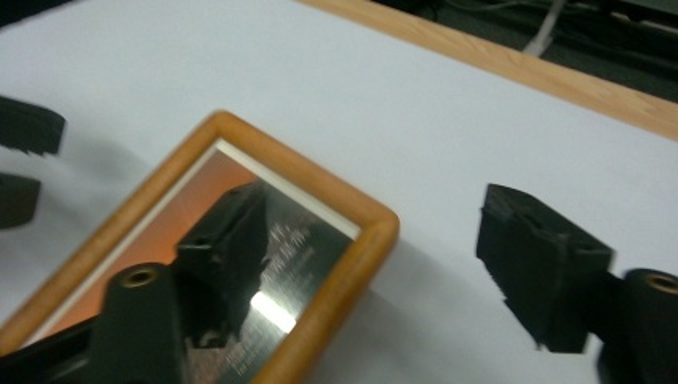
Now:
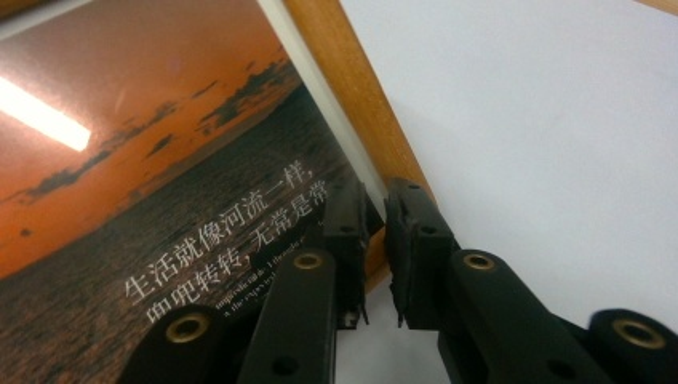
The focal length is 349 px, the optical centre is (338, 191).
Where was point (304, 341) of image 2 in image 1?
on the gripper
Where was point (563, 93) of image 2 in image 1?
[550, 192]
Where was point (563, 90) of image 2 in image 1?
[550, 189]
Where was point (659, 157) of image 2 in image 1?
[628, 243]
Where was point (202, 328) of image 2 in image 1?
on the gripper
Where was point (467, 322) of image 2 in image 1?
on the gripper
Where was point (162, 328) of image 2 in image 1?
on the gripper
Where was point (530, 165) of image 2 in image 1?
hidden
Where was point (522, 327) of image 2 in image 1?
on the gripper
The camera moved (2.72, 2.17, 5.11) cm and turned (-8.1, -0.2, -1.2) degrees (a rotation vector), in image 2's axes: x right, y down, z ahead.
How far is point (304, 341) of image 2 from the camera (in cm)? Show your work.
Same point in image 1: it moves with the camera, so can't triangulate
Depth ≈ 5.0 cm
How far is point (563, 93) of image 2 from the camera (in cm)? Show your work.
Same point in image 1: (550, 192)
Lens distortion: small
With the camera's turn undone = (550, 192) rotated by (8.1, 0.2, 1.2) degrees = (554, 147)
Parallax in y = 147 - 93 = 54 px
Pixels from centre = 147 - 191 = -44 px
Depth = (focal length × move down - pixels from centre × move ahead) / parallax = (349 × 2.17 - (-44) × 5.11) / 54 = (757.33 - (-224.84)) / 54 = 982.17 / 54 = 18.2 cm
